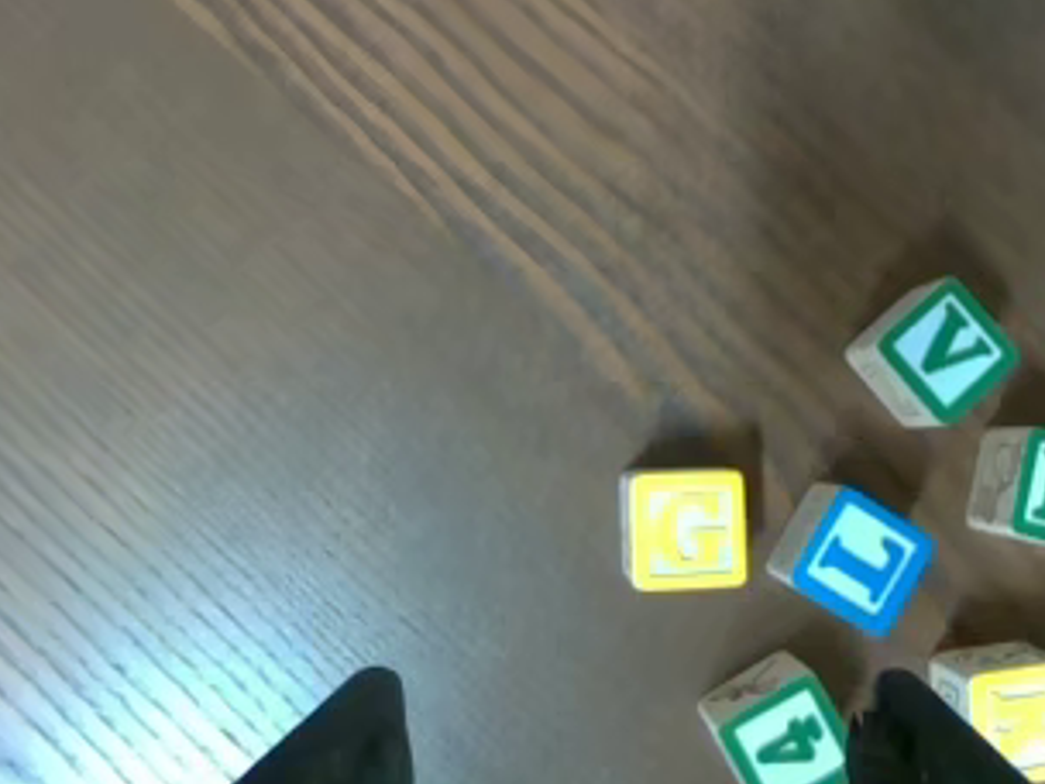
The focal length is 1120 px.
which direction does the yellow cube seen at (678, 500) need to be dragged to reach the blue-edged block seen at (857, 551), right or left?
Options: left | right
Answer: right
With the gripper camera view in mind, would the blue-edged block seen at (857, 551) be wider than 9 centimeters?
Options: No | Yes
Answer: No
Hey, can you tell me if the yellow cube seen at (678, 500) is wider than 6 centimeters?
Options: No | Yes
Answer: No
